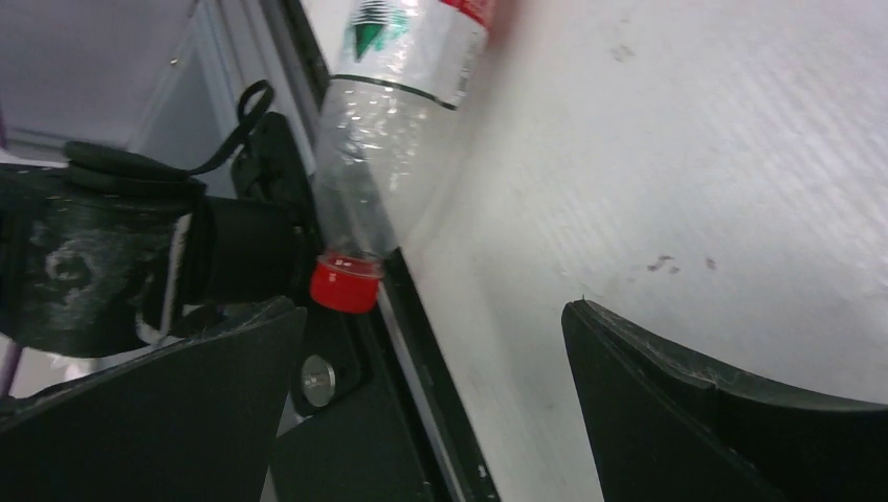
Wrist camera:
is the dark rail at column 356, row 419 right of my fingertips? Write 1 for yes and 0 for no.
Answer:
0
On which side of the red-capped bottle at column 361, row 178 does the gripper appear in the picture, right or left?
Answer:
Right.
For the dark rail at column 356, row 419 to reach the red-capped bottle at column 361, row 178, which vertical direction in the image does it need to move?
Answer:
Up.
